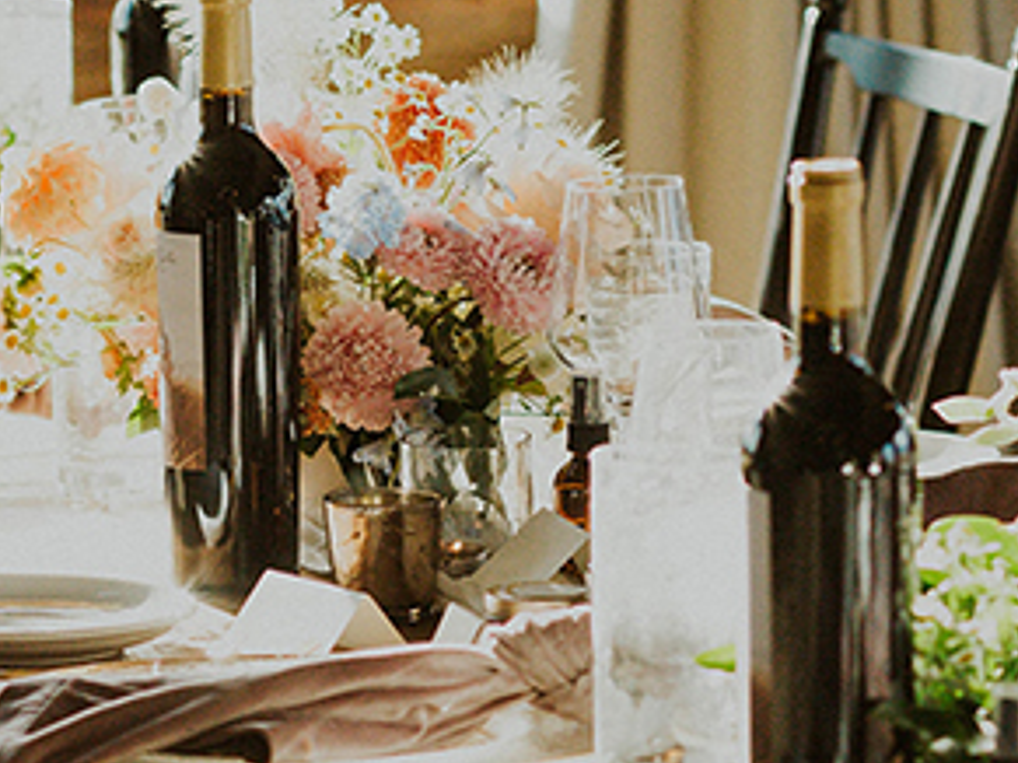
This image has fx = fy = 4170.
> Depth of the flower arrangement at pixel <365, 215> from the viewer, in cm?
228.8 cm
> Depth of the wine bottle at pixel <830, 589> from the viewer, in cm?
165.1 cm
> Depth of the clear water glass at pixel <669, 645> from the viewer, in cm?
178.2 cm
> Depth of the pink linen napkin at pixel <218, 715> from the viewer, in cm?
186.2 cm
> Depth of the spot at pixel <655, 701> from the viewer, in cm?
178.8 cm
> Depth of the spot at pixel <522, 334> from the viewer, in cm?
231.6 cm
